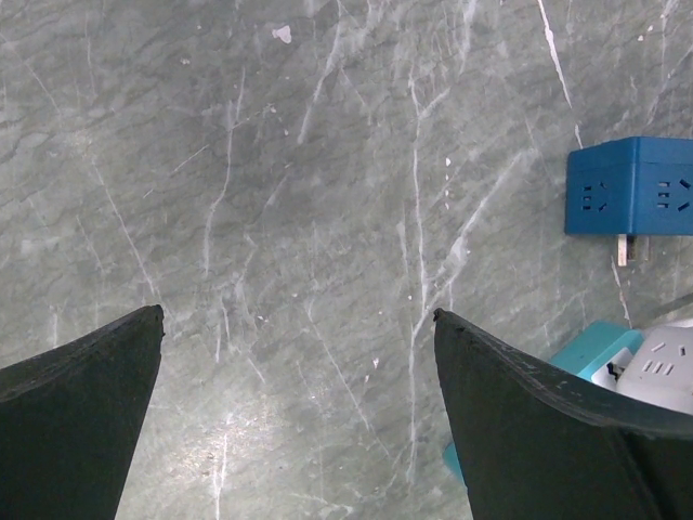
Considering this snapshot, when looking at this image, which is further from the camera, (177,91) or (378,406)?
(378,406)

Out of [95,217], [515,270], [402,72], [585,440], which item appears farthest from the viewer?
[515,270]

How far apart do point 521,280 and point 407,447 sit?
0.144m

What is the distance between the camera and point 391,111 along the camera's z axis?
0.314 m

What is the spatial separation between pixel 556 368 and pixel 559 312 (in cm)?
27.6

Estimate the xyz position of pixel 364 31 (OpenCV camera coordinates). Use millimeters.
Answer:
(11, -149, 307)

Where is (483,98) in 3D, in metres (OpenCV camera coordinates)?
(0.094, -0.111, 0.328)

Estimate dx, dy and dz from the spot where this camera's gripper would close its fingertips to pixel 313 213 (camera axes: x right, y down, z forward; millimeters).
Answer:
(-6, -48, 158)

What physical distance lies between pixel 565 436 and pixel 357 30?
11.55 inches

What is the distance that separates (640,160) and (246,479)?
1.041 feet

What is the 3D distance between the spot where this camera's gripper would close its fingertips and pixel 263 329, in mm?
162

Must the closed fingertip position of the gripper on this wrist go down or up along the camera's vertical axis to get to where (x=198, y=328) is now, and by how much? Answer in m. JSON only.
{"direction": "down", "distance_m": 0.026}

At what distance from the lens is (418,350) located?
32.7 centimetres

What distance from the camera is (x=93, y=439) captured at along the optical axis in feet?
0.330

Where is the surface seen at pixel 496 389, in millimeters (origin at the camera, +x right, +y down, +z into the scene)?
(31, 27, 100)

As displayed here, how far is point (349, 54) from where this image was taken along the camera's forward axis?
306mm

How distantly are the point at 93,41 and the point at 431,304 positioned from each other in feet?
0.894

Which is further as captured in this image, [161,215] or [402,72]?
[402,72]

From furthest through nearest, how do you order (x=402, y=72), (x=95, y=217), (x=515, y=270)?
(x=515, y=270) → (x=402, y=72) → (x=95, y=217)

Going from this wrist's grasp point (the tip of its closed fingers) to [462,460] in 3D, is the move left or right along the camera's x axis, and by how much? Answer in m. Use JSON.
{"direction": "right", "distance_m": 0.046}

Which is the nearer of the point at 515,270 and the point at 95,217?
the point at 95,217

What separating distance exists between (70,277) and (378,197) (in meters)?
0.201

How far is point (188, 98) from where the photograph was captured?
28.5 cm

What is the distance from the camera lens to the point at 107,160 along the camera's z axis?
0.277 m

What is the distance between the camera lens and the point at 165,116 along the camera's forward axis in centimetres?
28.3

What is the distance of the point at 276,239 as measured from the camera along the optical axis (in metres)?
0.302

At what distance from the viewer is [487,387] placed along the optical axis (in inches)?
4.14
